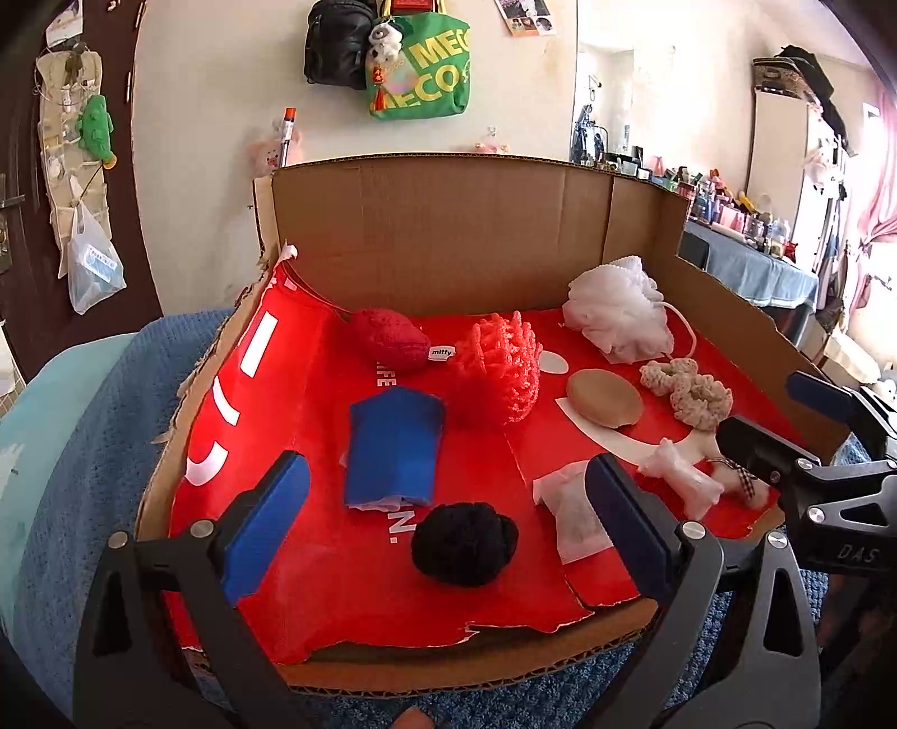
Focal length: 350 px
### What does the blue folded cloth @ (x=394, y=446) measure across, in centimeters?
Roughly 4.3cm.

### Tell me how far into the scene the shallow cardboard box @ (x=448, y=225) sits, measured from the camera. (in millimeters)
Roughly 251mm.

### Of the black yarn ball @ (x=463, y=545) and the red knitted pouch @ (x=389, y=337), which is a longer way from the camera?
The red knitted pouch.

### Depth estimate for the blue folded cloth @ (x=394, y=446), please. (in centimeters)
Roughly 15.8cm.

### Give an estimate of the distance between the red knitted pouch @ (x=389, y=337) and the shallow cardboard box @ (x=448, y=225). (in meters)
Roughly 0.102m.

